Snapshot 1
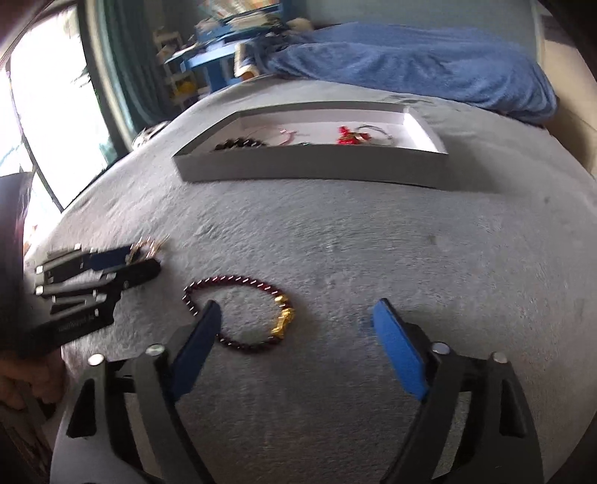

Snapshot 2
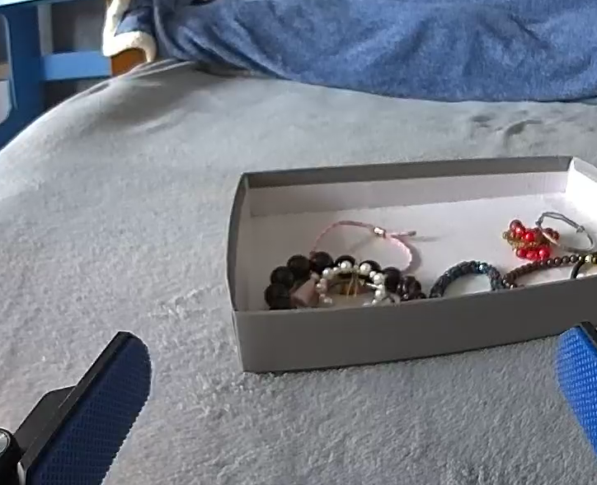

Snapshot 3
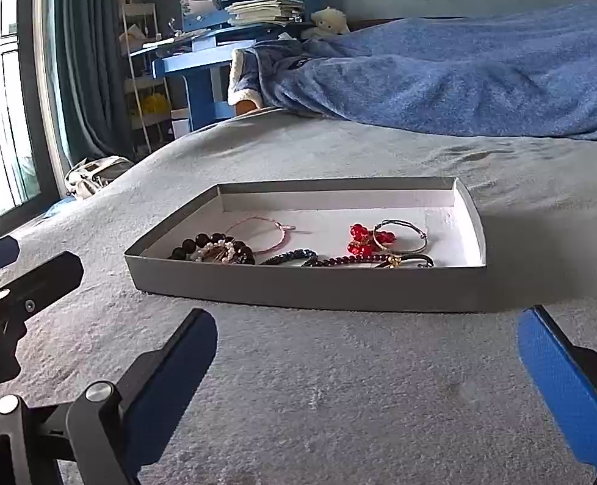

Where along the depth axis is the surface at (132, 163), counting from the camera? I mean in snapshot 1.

roughly 35.5 cm

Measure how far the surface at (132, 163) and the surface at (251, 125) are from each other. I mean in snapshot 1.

roughly 25.4 cm

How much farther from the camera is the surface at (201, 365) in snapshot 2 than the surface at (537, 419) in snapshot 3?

9.6 cm

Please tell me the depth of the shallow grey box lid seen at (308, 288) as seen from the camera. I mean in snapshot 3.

roughly 26.2 cm

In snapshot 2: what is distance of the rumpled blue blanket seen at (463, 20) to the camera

roughly 88.7 cm

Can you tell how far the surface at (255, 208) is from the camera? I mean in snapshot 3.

roughly 46.1 cm

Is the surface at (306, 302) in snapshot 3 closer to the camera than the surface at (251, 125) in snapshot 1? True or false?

true

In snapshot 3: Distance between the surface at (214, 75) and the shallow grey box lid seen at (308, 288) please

roughly 207.6 cm

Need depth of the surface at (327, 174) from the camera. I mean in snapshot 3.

roughly 56.0 cm

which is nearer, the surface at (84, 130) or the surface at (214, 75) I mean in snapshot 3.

the surface at (84, 130)

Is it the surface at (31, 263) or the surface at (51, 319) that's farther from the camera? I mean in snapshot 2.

the surface at (31, 263)

